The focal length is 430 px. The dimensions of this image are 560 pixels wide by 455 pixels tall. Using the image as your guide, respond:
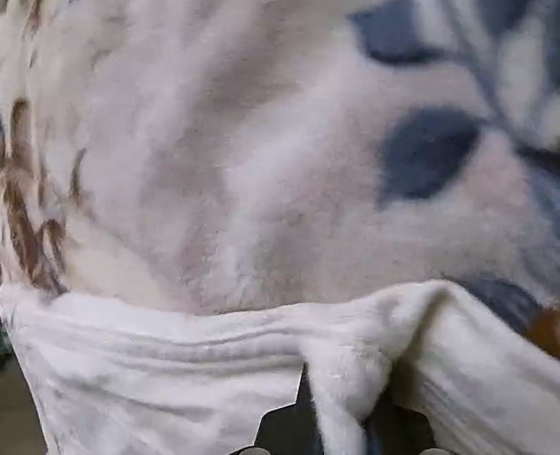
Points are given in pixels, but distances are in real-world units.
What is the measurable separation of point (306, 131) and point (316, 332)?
0.053 metres

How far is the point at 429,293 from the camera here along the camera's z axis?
0.088 m

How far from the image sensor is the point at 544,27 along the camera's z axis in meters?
0.069

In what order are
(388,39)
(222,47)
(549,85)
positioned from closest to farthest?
(549,85) < (388,39) < (222,47)

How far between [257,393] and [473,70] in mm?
100

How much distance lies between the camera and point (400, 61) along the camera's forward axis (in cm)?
9.4

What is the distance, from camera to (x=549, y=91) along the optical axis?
2.82 inches

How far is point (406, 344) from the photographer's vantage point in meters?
0.089

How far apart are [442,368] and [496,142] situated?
50 millimetres

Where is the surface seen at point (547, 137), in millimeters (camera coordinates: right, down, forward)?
(53, -19, 74)

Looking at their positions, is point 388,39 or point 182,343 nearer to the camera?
point 388,39

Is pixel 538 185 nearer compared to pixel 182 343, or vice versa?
pixel 538 185

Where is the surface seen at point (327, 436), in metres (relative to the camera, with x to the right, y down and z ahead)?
(0.010, 0.047, 0.088)

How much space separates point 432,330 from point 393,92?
0.183ft

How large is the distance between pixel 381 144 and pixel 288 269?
46 millimetres

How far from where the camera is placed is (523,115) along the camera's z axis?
77 mm

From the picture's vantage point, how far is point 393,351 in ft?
0.293

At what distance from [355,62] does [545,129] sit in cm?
4.9

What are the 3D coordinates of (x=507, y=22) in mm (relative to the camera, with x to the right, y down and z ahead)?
(46, -45, 74)

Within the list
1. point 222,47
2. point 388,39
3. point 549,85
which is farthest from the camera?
point 222,47

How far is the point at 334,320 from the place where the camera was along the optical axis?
100mm

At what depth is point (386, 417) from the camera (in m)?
0.085
